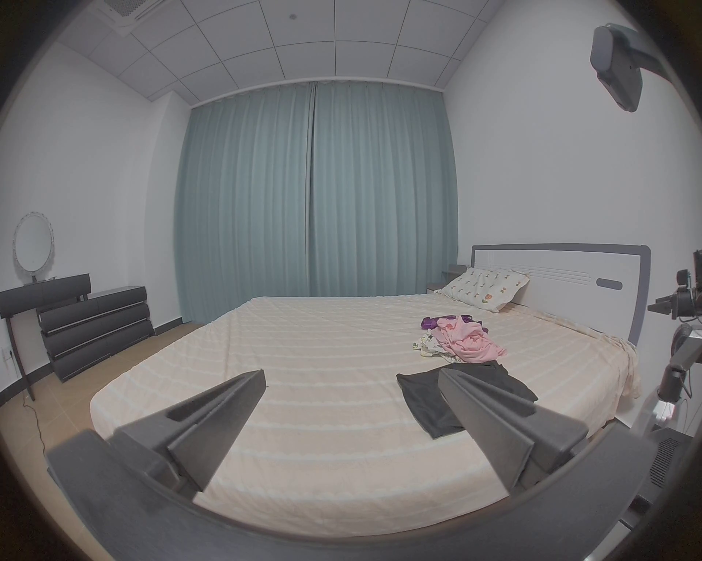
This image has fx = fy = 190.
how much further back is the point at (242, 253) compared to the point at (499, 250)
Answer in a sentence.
The offset in depth of the point at (242, 253) relative to the point at (499, 250) is 53 cm.

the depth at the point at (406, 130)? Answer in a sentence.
The camera is separated from the point at (406, 130) by 173 cm.

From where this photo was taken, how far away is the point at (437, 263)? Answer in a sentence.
The estimated depth of the point at (437, 263) from the camera is 200 cm.

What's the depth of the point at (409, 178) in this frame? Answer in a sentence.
From where the picture was taken, the point at (409, 178) is about 181 cm away.

